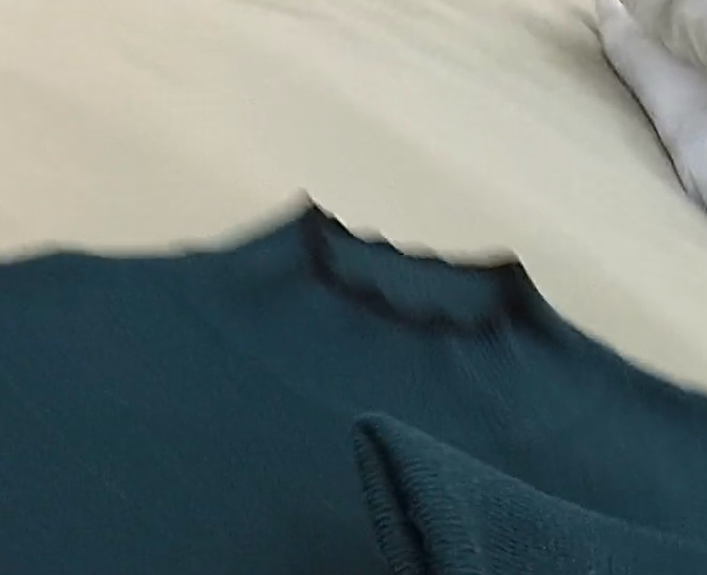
**Question:** Find the dark green knit sweater and give the pixel.
**Answer:** column 34, row 491

**Question:** which is nearer, the beige bed located at column 87, row 82 or the spot at pixel column 30, row 166
**Answer:** the spot at pixel column 30, row 166

**Question:** What is the Euclidean distance between the spot at pixel column 441, row 42 and the spot at pixel column 67, row 116?
**Answer:** 36.0 cm

**Question:** Tell me the distance from the camera to the spot at pixel column 178, row 506.
**Answer:** 15.3 cm

